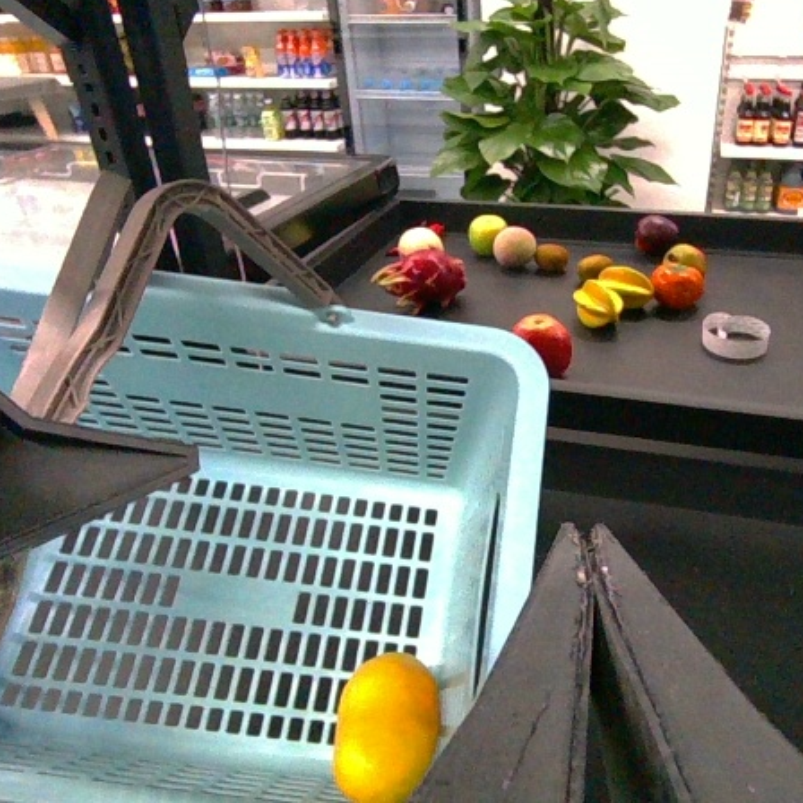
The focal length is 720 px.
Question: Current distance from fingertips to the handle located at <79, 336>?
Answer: Looks like 26.1 centimetres.

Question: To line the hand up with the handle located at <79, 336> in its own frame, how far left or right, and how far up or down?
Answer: It's 18.1 centimetres to the left and 5.7 centimetres down in the gripper's frame.

